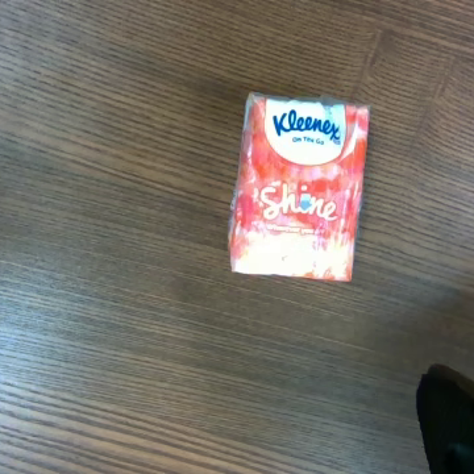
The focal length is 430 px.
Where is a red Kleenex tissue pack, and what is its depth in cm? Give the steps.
Location: (303, 184)
Edges: (289, 275), (306, 99)
Apparent size = √((306 - 289)² + (275 - 99)²) = 177 px
Actual size ≈ 7.3 cm
Distance = focal length × actual size / apparent size = 430 × 7.3 / 177 = 17.7 cm
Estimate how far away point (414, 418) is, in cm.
24.0
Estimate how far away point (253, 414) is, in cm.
23.6
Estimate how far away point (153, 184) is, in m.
0.205
